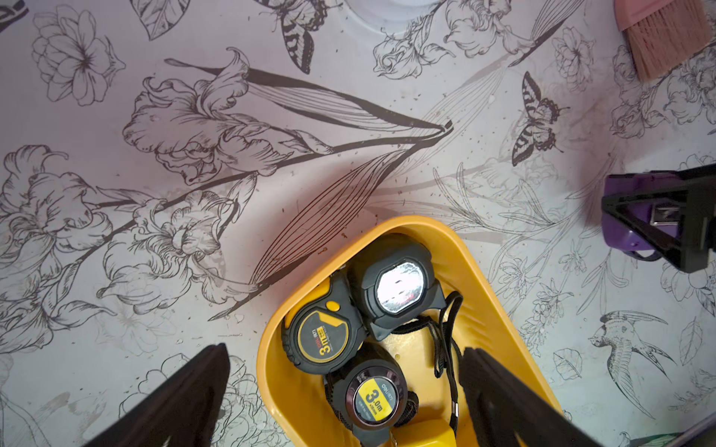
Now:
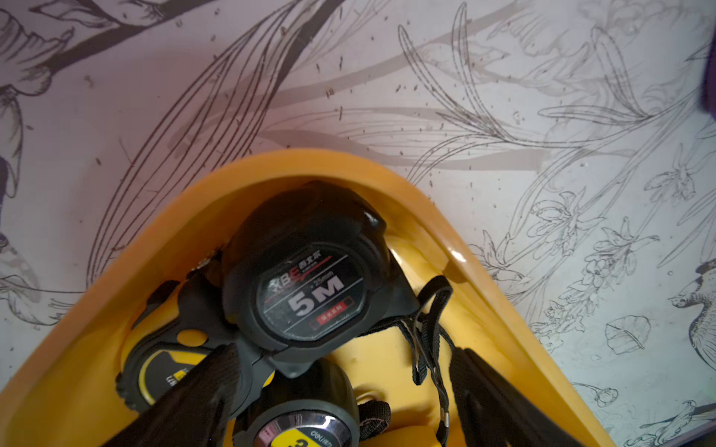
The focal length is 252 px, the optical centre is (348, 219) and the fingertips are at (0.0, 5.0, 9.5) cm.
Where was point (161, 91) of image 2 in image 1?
[323, 182]
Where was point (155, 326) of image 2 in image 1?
[315, 297]
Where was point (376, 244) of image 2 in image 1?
[430, 265]
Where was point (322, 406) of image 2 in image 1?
[391, 367]
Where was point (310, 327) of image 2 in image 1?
[394, 306]
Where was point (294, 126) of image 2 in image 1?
[381, 205]
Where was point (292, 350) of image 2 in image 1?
[385, 317]
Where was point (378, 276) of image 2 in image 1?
[429, 282]
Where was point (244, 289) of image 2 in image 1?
[373, 276]
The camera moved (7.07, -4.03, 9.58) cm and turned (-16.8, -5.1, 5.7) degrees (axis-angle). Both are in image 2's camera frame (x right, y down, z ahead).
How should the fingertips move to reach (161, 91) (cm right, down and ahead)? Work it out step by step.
Same point in image 1: (323, 182)
Lens distortion: small
Without the rotation = (323, 182) rotated by (16.8, 5.1, -5.7) degrees = (337, 103)
Parallax in x = 337 - 161 = 176 px
Pixels from centre = 337 - 348 = -11 px
Depth = (focal length * move right - pixels from centre * move ahead) / parallax = (252 * 7.07 - (-11) * 9.58) / 176 = (1781.64 - (-105.38)) / 176 = 1887.02 / 176 = 10.7 cm
Right of the camera: about -8.0 cm
Down from the camera: about -5.1 cm
Offset = (right, down, depth) - fingertips = (-8.0, -5.1, 10.7) - (0.0, 5.0, 9.5) = (-8.0, -10.1, 1.2) cm
Between the fingers? no
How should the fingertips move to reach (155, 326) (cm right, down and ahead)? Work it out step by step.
Same point in image 1: (315, 297)
Lens distortion: small
Without the rotation = (315, 297) rotated by (16.8, 5.1, -5.7) degrees = (343, 222)
Parallax in x = 343 - 155 = 188 px
Pixels from centre = 343 - 348 = -5 px
Depth = (focal length * move right - pixels from centre * move ahead) / parallax = (252 * 7.07 - (-5) * 9.58) / 188 = (1781.64 - (-47.9)) / 188 = 1829.54 / 188 = 9.7 cm
Right of the camera: about -7.5 cm
Down from the camera: about 3.9 cm
Offset = (right, down, depth) - fingertips = (-7.5, 3.9, 9.7) - (0.0, 5.0, 9.5) = (-7.5, -1.1, 0.2) cm
Between the fingers? no
